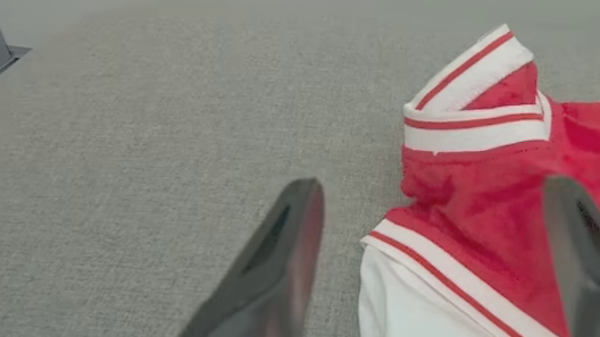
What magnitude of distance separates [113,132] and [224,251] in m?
0.12

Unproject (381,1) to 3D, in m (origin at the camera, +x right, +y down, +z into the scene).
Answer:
(0.110, -0.233, 0.764)

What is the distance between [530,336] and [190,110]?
231 mm

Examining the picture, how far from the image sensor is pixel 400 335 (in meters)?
0.20

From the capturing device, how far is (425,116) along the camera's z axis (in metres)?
0.24

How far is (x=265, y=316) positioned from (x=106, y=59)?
0.36 metres

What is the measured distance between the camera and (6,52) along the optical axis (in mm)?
1025

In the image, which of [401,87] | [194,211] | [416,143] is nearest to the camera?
[416,143]

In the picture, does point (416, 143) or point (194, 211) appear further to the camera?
point (194, 211)

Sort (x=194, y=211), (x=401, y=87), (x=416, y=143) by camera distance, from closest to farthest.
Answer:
(x=416, y=143)
(x=194, y=211)
(x=401, y=87)

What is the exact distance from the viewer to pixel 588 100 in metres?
0.32

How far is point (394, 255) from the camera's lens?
0.23 metres

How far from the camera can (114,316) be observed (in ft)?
0.80

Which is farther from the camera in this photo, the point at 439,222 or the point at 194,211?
the point at 194,211

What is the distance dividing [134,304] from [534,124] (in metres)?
0.18

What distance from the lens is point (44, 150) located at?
1.104 feet

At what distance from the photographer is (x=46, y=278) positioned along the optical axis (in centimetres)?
26.7

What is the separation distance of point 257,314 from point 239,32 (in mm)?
365

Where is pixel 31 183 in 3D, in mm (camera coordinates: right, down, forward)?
(-130, 7, 317)

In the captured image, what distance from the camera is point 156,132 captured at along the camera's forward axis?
1.094 feet

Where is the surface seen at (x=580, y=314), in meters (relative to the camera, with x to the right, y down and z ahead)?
(0.041, 0.022, 0.077)

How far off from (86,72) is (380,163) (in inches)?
8.40
